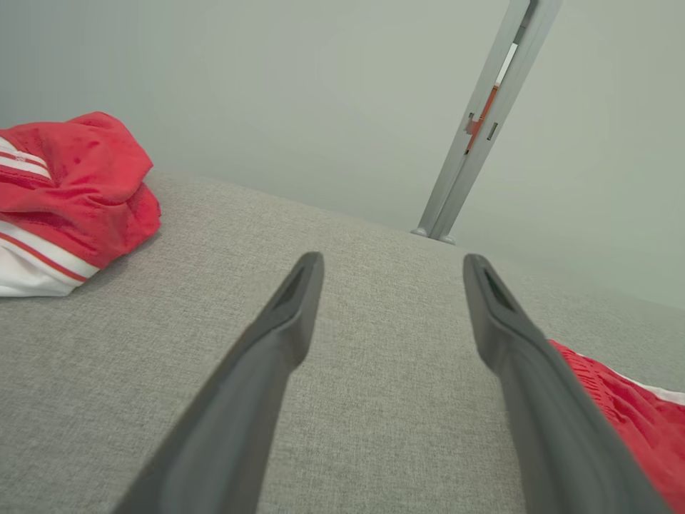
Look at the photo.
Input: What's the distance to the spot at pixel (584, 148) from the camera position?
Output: 63.1 centimeters
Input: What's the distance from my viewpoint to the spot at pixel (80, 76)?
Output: 66.0 centimeters
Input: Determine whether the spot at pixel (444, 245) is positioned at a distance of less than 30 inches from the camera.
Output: Yes
